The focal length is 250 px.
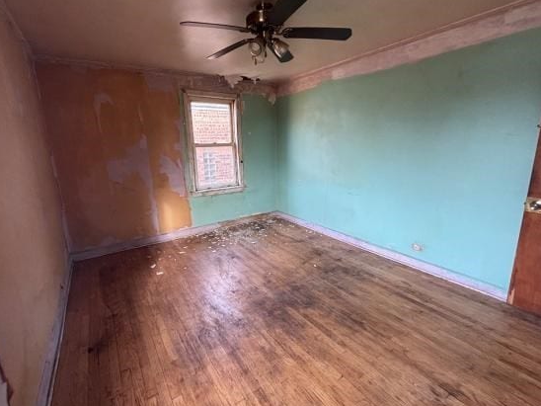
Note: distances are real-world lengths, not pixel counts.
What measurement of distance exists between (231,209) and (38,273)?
293 centimetres

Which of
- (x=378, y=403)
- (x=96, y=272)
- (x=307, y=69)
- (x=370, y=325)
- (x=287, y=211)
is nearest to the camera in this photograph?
(x=378, y=403)

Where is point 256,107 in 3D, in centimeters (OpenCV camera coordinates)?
(-27, -169, 433)

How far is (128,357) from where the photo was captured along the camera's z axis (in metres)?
1.72

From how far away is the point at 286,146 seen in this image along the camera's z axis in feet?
14.8

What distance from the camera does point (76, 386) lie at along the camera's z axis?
1495 millimetres

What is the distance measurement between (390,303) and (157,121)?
11.6ft

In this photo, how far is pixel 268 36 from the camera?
1.82m

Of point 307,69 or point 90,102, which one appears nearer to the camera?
point 90,102

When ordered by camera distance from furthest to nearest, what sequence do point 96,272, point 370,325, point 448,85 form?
point 96,272, point 448,85, point 370,325

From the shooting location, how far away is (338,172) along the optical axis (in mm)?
3667

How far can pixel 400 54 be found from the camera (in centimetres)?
271

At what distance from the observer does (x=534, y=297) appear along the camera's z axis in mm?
2156

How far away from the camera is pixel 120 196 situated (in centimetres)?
333

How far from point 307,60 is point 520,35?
1.95 meters

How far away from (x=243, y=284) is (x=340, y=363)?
1.20m

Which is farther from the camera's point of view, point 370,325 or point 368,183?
point 368,183

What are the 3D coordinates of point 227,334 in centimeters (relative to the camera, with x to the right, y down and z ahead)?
(-34, 100, 193)

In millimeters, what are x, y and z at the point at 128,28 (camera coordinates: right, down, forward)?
(-1251, -1538, 2087)

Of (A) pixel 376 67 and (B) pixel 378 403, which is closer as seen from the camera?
(B) pixel 378 403

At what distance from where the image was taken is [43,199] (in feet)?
6.96

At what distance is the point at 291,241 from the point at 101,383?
264 cm

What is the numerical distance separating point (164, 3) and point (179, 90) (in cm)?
189
